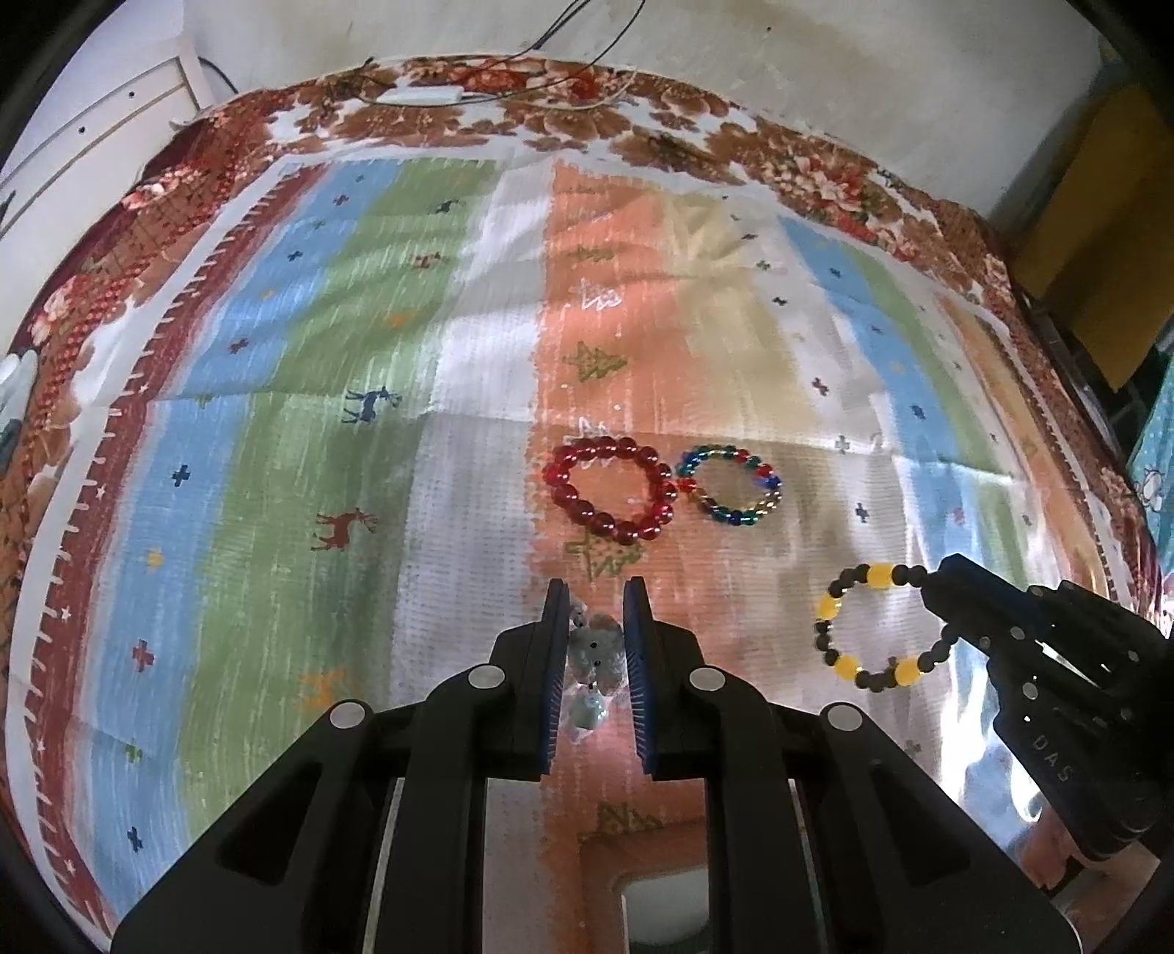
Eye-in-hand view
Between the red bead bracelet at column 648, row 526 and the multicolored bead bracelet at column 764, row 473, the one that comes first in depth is the red bead bracelet.
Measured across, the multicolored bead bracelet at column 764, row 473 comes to 6.3 centimeters.
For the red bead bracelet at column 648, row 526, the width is 7.5 centimeters.
